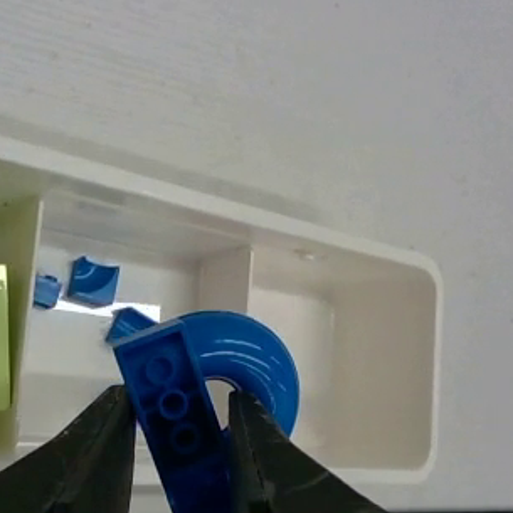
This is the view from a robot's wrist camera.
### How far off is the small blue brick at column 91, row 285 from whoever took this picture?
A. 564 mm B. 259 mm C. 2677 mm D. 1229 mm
B. 259 mm

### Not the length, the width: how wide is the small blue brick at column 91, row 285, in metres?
0.018 m

